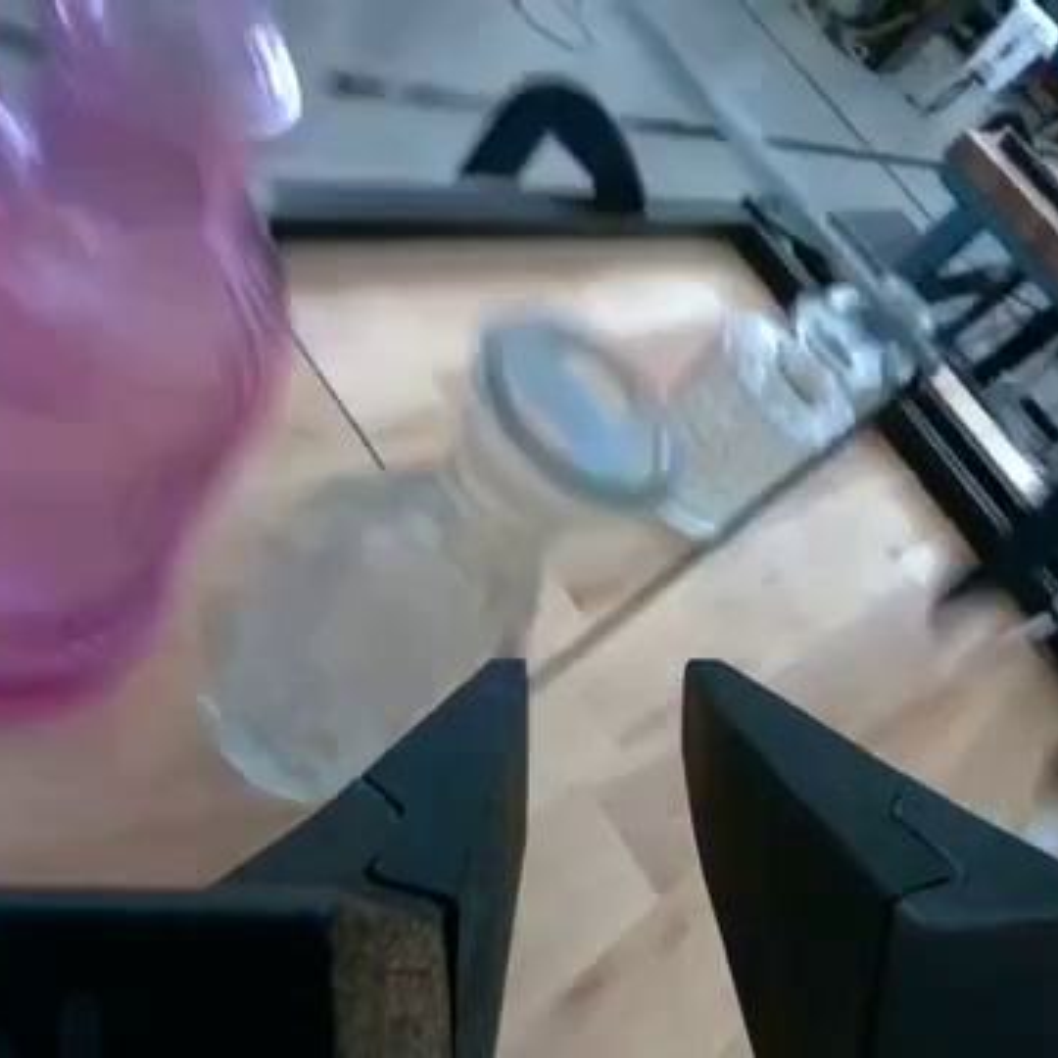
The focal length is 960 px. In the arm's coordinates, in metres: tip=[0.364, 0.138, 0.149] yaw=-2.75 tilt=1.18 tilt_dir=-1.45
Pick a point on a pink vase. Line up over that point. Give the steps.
Pink vase: pixel (27, 324)
Spot straight below the gripper: (258, 984)
Gap right in the picture ≈ -0.077 m
Gap up in the picture ≈ 0.054 m
Picture right, in the arm's axes = (cos(yaw), sin(yaw)) = (cos(-2.75), sin(-2.75)) = (-0.924, -0.382)
Picture up, in the arm's axes = (-sin(yaw), cos(yaw)) = (0.382, -0.924)
Move = gap right · picture right + gap up · picture up = -0.077 · (-0.924, -0.382) + 0.054 · (0.382, -0.924) = (0.092, -0.020) m
Target = tip + move = (0.364, 0.138) + (0.092, -0.020) = (0.456, 0.118) m
Distance to move = √(0.092² + (-0.020)²) = 0.094 m
Lined up to begin with (within 0.02 m)? 0.094 ≥ 0.02, so no
